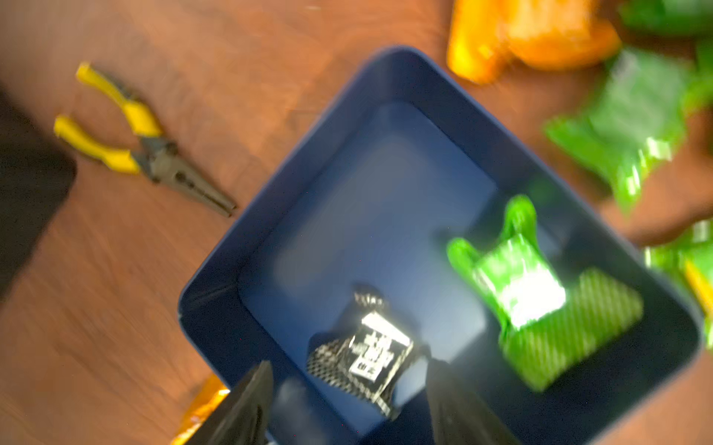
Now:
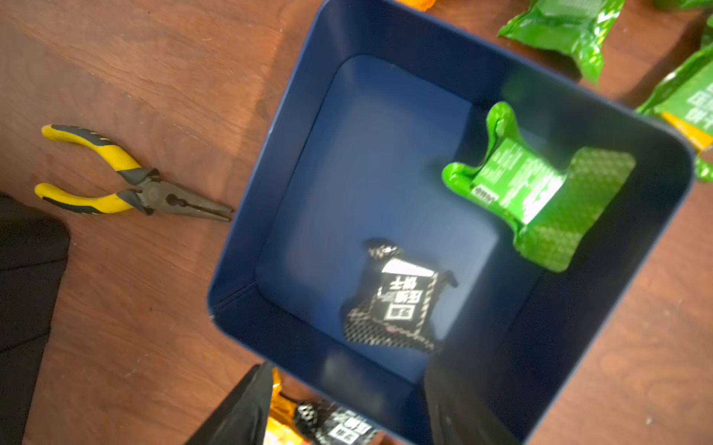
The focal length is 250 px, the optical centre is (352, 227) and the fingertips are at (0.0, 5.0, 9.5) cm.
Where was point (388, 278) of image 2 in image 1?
[364, 330]
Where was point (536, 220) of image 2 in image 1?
[527, 325]
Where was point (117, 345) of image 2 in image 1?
[89, 295]
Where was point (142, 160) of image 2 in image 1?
[164, 128]
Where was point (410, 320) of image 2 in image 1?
[373, 381]
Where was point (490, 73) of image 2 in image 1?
[519, 167]
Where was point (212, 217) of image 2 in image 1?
[215, 207]
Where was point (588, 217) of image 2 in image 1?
[578, 342]
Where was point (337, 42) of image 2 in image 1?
[381, 84]
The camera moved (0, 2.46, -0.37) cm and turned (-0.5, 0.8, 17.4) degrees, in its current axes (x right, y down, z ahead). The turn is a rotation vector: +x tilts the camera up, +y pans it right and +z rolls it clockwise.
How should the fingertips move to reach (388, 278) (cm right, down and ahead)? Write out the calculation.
Same point in image 1: (364, 330)
Lens distortion: small, but non-square pixels can throw off triangulation
Depth by eye ≈ 17.0 cm
Right of the camera ≈ 2.5 cm
Down from the camera ≈ 3.3 cm
From the fingertips = (right, down, depth) − fingertips = (2.5, 3.3, 17.0) − (0.0, 5.0, 9.5) = (2.5, -1.7, 7.5) cm
Between the fingers? no
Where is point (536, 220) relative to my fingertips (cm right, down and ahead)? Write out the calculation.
Same point in image 1: (527, 325)
Lens distortion: small, but non-square pixels can throw off triangulation
Depth by eye ≈ 15.7 cm
Right of the camera = (x − centre x) × depth ÷ focal length = (536 − 352) × 15.7 ÷ 250 = 11.6 cm
Down from the camera = (y − centre y) × depth ÷ focal length = (220 − 227) × 15.7 ÷ 250 = -0.4 cm
From the fingertips = (right, down, depth) − fingertips = (11.6, -0.4, 15.7) − (0.0, 5.0, 9.5) = (11.6, -5.4, 6.2) cm
Between the fingers? no
